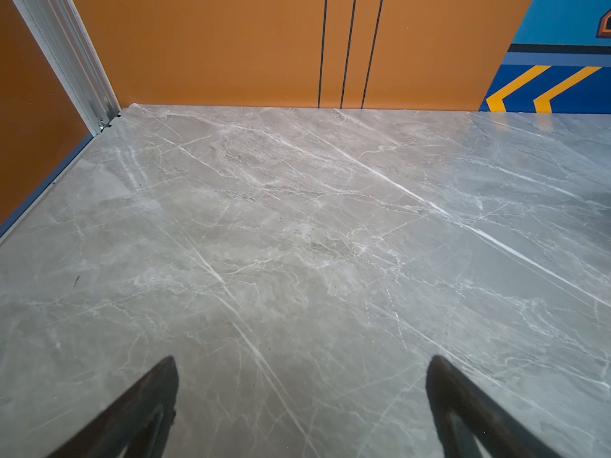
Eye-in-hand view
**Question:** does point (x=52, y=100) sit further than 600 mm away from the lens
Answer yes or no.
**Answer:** No

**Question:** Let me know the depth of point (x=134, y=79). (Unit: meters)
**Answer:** 0.384 m

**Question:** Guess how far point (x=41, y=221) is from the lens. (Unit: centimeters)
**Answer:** 23.5 cm

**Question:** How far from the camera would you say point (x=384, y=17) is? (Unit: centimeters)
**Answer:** 34.6 cm

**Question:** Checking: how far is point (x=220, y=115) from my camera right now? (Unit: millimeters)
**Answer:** 382 mm

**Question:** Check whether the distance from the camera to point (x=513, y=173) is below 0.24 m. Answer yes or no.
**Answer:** No

